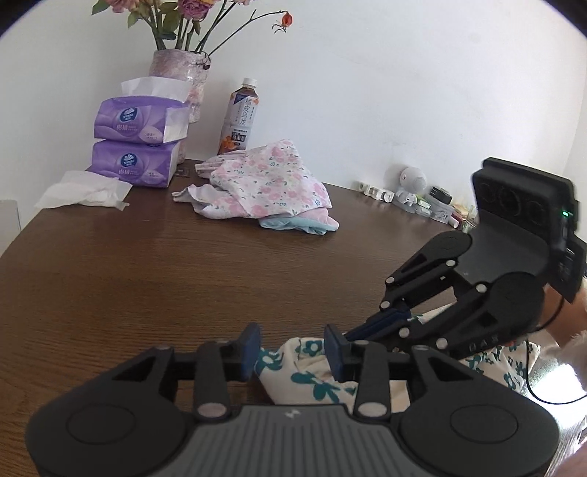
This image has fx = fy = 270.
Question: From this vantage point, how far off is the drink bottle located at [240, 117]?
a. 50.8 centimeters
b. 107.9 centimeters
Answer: a. 50.8 centimeters

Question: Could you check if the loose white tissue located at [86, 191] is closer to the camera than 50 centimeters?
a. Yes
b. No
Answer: a. Yes

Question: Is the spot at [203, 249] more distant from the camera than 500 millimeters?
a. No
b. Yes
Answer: a. No

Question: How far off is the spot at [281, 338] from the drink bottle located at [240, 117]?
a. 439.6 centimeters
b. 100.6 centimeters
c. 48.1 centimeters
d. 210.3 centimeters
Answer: c. 48.1 centimeters

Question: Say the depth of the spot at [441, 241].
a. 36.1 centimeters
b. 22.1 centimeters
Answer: b. 22.1 centimeters

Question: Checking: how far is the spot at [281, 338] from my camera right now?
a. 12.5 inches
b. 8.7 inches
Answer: b. 8.7 inches

